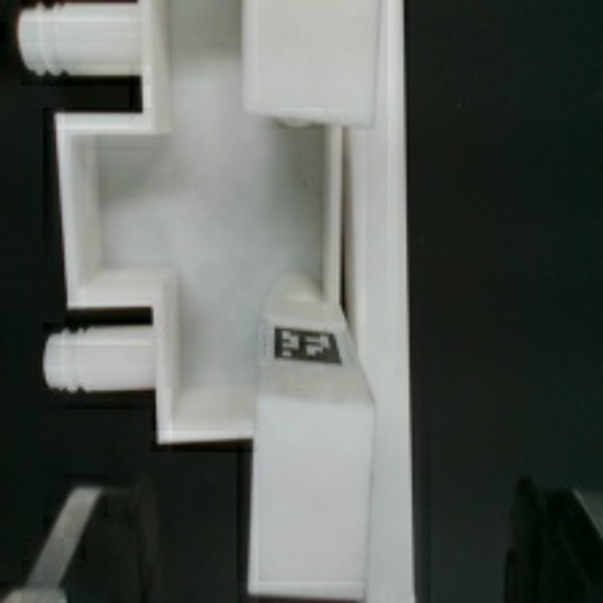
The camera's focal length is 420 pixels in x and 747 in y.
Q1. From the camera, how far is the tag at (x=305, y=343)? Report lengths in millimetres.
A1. 135

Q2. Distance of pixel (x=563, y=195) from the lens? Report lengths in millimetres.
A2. 196

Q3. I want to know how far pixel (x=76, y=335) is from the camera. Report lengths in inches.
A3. 6.8

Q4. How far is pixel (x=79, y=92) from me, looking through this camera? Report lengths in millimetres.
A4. 177

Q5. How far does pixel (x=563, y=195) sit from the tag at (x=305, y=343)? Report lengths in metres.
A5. 0.138

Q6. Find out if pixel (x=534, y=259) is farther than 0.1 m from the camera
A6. yes

